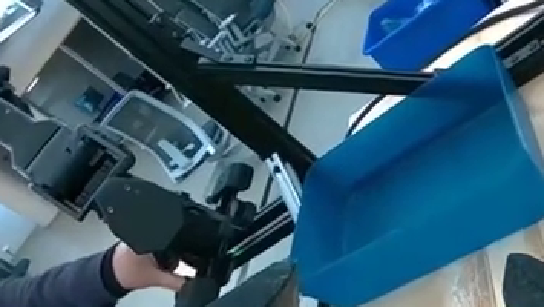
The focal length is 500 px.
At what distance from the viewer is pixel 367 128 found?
1.785 feet

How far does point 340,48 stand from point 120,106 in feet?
5.103

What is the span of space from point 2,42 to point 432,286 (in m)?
5.111

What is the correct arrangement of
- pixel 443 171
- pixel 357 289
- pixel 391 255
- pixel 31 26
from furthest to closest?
pixel 31 26
pixel 443 171
pixel 357 289
pixel 391 255

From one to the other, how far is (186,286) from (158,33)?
25.3cm

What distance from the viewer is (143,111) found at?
3606 millimetres

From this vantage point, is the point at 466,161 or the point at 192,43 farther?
the point at 192,43

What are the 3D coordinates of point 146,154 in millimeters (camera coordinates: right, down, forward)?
(-868, 15, 3728)

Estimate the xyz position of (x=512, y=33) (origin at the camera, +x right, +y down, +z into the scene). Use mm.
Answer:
(258, -130, 510)

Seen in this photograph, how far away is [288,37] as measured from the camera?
4659 millimetres

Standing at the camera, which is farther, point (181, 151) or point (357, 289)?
point (181, 151)

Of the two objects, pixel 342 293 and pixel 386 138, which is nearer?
pixel 342 293

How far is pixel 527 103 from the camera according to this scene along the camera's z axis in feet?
1.509

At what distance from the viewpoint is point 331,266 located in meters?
0.430

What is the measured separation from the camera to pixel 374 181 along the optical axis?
0.572m

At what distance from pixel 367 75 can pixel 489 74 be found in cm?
12.4

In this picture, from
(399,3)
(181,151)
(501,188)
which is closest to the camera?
(501,188)

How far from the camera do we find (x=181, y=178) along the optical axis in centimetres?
370.8

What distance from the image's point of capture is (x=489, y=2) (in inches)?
78.80

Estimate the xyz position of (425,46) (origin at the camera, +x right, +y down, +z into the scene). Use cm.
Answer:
(66.2, -45.9, 210.4)

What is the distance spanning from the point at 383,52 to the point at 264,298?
2.162 metres

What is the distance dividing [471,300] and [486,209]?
7.2cm

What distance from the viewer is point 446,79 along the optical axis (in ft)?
1.594
